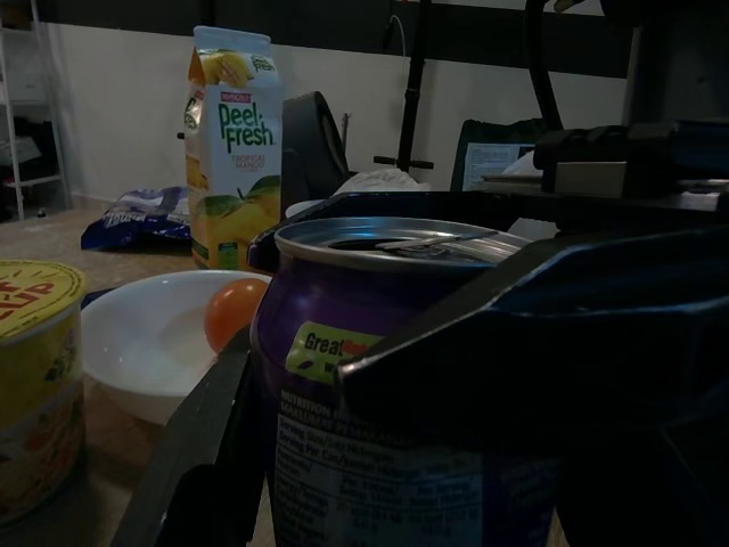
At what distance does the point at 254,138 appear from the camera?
425mm

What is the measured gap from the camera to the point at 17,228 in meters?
0.552

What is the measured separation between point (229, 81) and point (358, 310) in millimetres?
407

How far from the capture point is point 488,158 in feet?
1.661

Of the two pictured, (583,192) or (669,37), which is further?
(669,37)

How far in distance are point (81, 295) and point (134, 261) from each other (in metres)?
0.314

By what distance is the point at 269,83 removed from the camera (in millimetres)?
427

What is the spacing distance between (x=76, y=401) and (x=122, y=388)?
2.1 centimetres

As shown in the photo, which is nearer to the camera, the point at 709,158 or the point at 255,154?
the point at 709,158

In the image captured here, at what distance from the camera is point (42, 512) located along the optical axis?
0.225 meters

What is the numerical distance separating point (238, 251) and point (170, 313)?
11.4 cm

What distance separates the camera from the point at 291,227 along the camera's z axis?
0.085m

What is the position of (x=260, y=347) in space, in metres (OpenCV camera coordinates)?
(-0.016, 0.011, 0.067)

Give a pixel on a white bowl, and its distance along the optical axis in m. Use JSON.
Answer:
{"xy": [161, 335], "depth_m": 0.338}

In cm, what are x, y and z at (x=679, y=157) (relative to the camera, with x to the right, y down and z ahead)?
(6.4, -2.4, 9.2)

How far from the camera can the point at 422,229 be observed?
0.100 meters

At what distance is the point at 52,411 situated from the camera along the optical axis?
212 mm

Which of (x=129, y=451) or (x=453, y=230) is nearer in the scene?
(x=453, y=230)
